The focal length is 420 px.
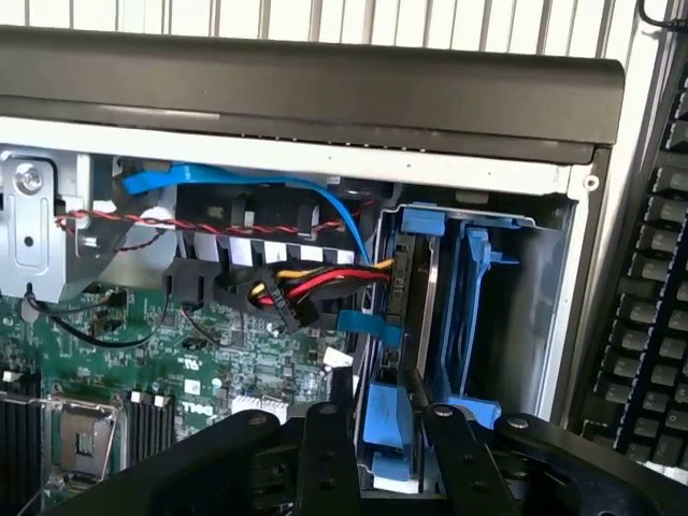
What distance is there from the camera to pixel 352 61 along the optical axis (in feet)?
0.488

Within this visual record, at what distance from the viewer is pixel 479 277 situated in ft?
0.609

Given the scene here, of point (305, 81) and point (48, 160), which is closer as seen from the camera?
point (305, 81)

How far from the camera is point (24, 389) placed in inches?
14.07

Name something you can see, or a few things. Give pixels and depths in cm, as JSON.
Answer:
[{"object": "disk", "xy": [389, 420], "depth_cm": 17.9}]

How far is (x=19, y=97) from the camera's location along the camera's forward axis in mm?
169

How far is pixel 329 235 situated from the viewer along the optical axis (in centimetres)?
22.7

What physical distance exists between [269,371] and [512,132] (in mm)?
261

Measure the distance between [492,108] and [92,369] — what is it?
0.372 meters

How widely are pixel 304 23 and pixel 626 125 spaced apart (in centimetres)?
24.6

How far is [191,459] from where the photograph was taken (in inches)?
3.31

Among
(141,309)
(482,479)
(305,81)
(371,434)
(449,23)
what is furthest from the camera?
(141,309)

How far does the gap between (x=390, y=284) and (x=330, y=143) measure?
0.192 ft

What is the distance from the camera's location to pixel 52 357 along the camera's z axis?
0.364 m

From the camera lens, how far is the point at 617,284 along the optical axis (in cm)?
29.4

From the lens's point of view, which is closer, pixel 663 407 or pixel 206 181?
pixel 206 181

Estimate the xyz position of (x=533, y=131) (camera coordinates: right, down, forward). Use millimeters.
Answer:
(64, -44, 141)

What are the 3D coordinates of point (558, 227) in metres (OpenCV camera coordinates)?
(0.081, -0.013, 0.159)
